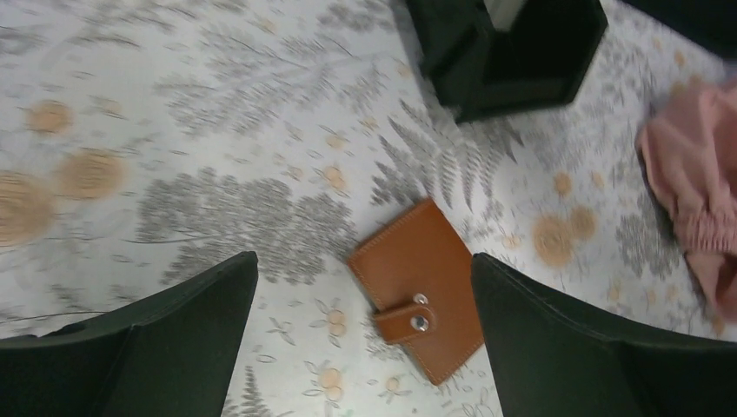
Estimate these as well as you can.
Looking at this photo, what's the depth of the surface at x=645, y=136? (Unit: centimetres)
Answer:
Roughly 37.7 cm.
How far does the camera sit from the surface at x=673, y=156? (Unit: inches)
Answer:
It's roughly 13.9 in from the lens.
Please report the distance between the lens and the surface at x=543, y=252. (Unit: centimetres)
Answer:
The depth is 30.9 cm.
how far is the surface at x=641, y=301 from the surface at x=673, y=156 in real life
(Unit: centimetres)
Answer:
Just about 14.2 cm.
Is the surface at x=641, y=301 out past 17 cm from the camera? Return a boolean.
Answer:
true
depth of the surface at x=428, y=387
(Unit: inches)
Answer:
It's roughly 9.9 in from the lens.
